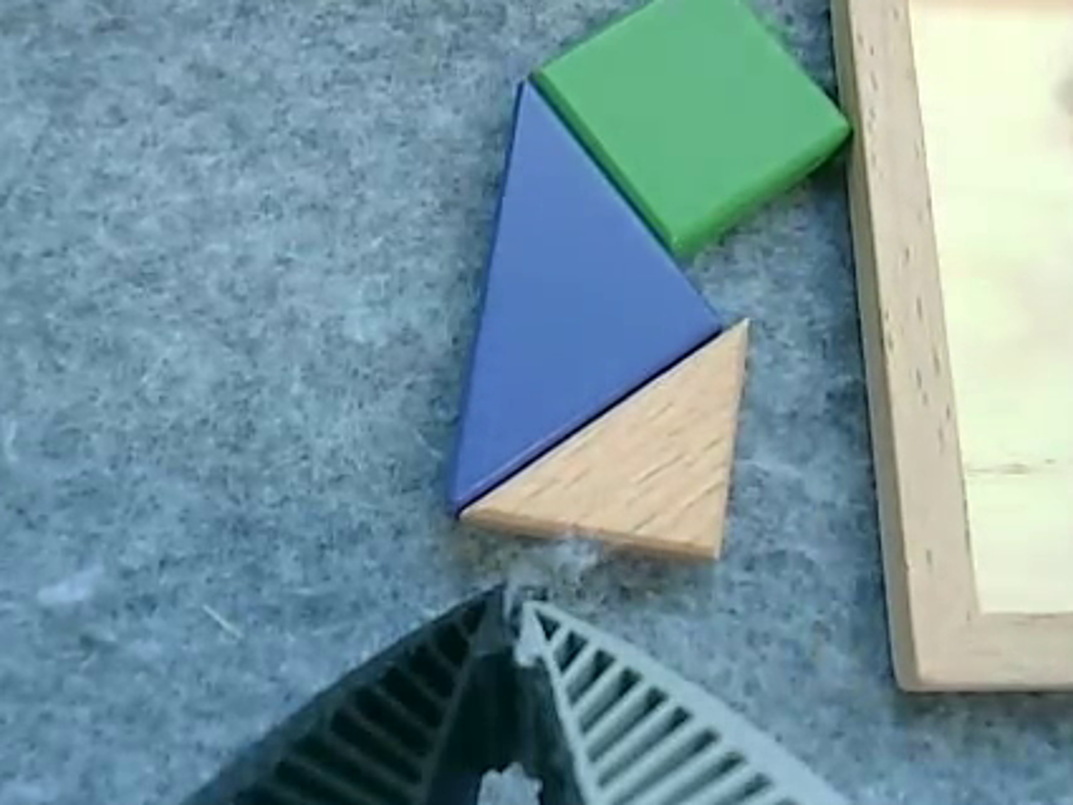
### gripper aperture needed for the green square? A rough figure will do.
0.03 metres.

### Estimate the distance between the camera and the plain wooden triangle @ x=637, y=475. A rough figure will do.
0.15 metres.

